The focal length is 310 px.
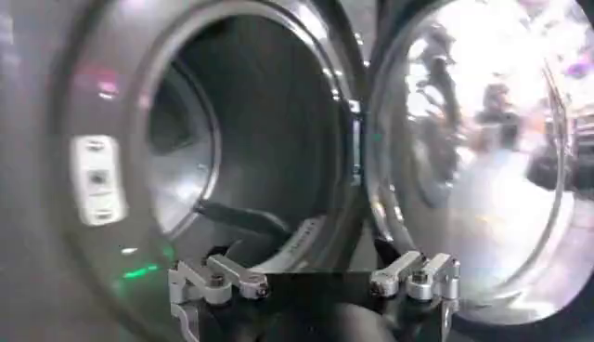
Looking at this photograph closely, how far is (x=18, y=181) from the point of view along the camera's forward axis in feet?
0.843

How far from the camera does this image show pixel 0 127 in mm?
244

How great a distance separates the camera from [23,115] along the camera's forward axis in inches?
9.93

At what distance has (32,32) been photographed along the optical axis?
0.798 feet

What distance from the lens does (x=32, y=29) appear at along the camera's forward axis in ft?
0.797

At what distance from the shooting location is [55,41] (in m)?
0.255

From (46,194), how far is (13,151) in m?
0.043

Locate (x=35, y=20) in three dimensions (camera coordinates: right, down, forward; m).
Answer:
(-0.208, -0.122, 0.243)

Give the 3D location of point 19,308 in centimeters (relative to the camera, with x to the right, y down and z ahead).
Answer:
(-23.9, 11.4, 26.2)

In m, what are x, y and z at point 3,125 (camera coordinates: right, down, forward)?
(-0.236, -0.039, 0.245)

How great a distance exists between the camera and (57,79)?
0.263 m

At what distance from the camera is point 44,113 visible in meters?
0.262

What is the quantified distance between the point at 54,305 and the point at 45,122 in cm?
16.5

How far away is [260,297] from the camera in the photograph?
0.224 metres

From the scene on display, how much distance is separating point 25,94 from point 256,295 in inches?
9.82
